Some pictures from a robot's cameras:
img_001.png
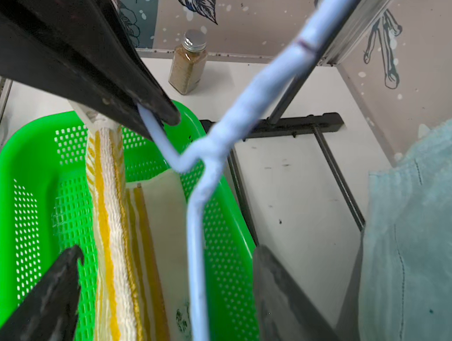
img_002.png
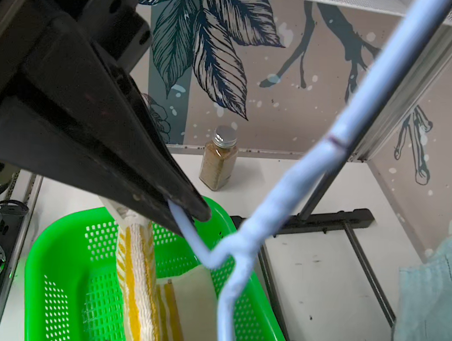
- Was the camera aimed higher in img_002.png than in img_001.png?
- Yes
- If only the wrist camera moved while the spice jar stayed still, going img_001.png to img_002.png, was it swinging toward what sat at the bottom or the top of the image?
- The top
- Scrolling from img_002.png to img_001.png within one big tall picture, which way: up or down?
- Down
